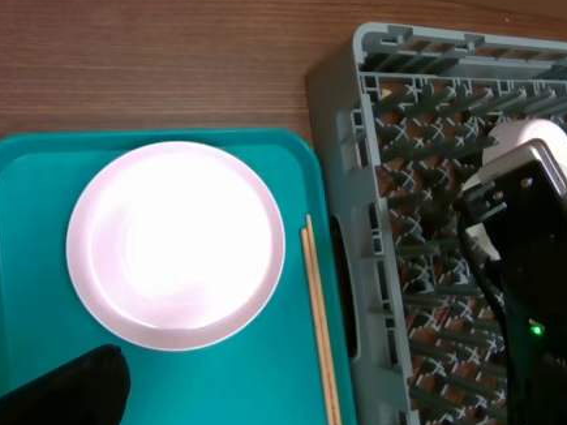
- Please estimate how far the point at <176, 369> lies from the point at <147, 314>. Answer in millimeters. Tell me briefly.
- The 3D distance between the point at <176, 369> and the point at <147, 314> comes to 57 millimeters.
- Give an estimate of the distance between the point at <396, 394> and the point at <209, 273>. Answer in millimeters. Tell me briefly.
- The distance separating the point at <396, 394> and the point at <209, 273> is roughly 205 millimeters.
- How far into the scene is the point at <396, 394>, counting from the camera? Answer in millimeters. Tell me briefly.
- The point at <396, 394> sits 369 millimeters from the camera.
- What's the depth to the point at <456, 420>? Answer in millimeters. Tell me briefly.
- From the viewpoint of this photo, the point at <456, 420> is 461 millimeters away.
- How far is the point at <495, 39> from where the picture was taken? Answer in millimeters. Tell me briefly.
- From where the picture was taken, the point at <495, 39> is about 443 millimeters away.
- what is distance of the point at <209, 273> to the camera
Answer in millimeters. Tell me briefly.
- Looking through the camera, the point at <209, 273> is about 410 millimeters away.
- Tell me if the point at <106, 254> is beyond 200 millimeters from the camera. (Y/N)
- Y
